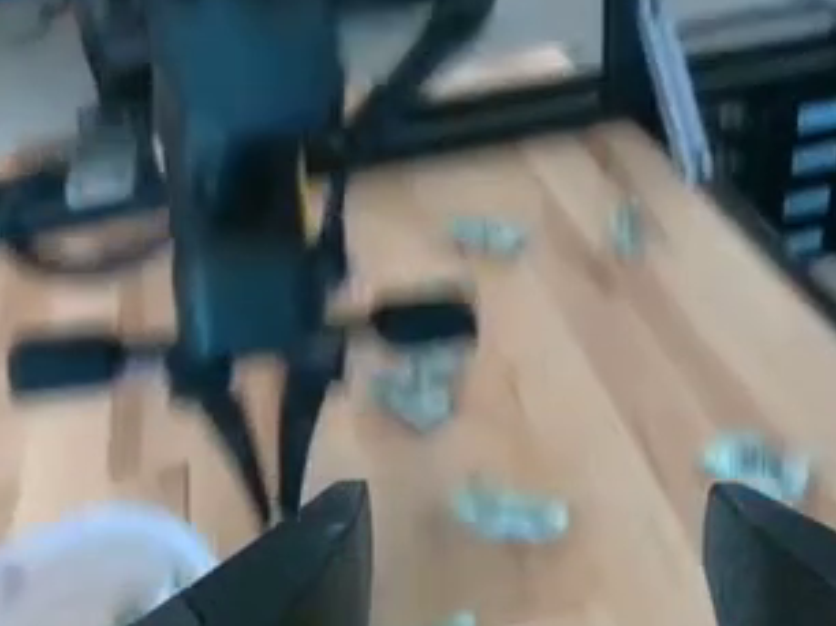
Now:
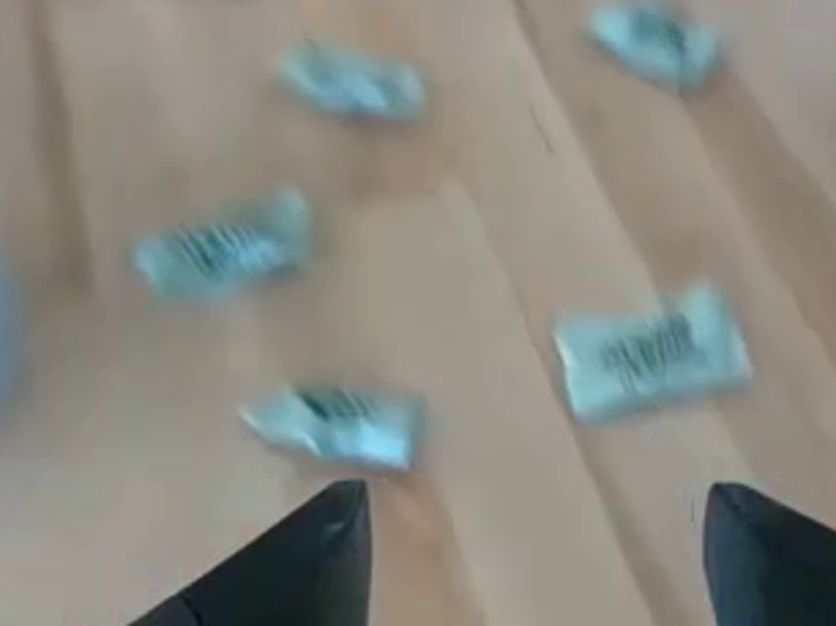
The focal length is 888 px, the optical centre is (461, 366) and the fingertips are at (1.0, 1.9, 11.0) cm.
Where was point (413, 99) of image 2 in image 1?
[556, 525]
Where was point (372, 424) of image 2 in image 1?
out of view
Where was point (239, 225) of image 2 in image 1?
out of view
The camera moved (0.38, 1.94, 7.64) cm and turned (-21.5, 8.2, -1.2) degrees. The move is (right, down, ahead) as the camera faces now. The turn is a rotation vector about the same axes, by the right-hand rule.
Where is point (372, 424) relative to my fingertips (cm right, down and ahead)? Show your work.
Match in image 1: out of view, so can't triangulate
Depth ≈ 25.9 cm
Right of the camera = (x − centre x) × depth / focal length = (372 − 461) × 25.9 / 888 = -2.6 cm
Down from the camera = (y − centre y) × depth / focal length = (424 − 366) × 25.9 / 888 = 1.7 cm
Offset = (right, down, depth) − fingertips = (-2.6, 1.7, 25.9) − (1.0, 1.9, 11.0) = (-3.6, -0.2, 14.9) cm
Between the fingers? no
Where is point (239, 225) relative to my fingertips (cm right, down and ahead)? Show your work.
Match in image 1: out of view, so can't triangulate
Depth ≈ 29.3 cm
Right of the camera = (x − centre x) × depth / focal length = (239 − 461) × 29.3 / 888 = -7.3 cm
Down from the camera = (y − centre y) × depth / focal length = (225 − 366) × 29.3 / 888 = -4.7 cm
Offset = (right, down, depth) − fingertips = (-7.3, -4.7, 29.3) − (1.0, 1.9, 11.0) = (-8.3, -6.6, 18.3) cm
Between the fingers? no
